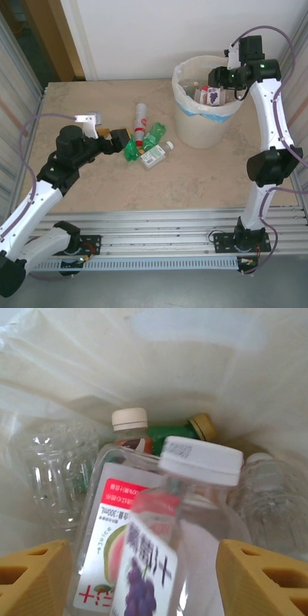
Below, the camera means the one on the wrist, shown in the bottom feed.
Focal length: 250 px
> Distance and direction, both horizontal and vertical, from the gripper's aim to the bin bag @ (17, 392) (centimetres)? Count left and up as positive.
(9.1, 3.6)
